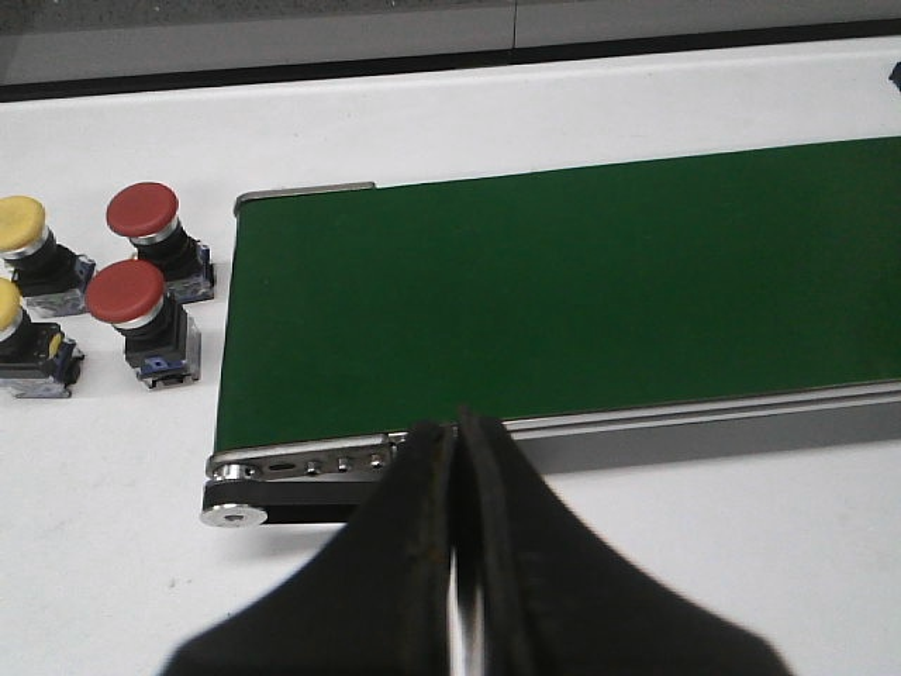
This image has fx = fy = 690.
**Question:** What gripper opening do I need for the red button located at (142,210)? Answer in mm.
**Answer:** 37 mm.

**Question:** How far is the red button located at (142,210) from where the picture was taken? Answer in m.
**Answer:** 0.378 m.

